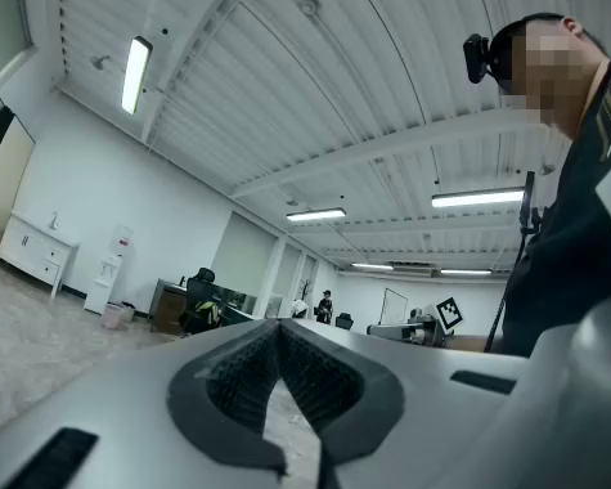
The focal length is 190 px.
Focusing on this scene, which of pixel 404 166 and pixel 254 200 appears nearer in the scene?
pixel 404 166

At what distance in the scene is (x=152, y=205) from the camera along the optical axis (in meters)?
2.670

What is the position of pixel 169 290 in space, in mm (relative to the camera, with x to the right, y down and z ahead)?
(-2005, 731, 2469)

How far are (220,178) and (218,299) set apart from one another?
99.30 inches

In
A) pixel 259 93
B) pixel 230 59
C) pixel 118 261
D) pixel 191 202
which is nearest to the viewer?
pixel 230 59

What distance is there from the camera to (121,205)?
2.263 metres

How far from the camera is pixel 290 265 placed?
543.2cm

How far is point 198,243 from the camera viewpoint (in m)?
3.376

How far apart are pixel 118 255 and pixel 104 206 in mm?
881

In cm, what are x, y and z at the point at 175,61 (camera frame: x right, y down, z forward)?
(-110.4, -163.3, 105.1)

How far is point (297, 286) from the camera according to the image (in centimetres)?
548.3

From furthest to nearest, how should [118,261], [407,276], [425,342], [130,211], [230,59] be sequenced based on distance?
[407,276] > [130,211] > [118,261] > [230,59] > [425,342]

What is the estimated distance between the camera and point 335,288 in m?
5.866

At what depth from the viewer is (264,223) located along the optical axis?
4.679 metres

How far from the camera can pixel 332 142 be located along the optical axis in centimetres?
209.4

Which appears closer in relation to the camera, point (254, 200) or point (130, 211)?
point (130, 211)

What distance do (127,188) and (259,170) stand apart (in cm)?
225.8

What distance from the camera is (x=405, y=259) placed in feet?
15.302

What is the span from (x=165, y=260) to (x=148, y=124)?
2.252 metres

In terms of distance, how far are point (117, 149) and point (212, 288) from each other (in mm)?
2847

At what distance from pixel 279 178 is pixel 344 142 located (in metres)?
1.102

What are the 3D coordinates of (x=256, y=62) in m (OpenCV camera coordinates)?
(-0.381, -1.612, 1.265)

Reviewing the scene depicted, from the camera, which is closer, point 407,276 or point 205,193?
point 205,193
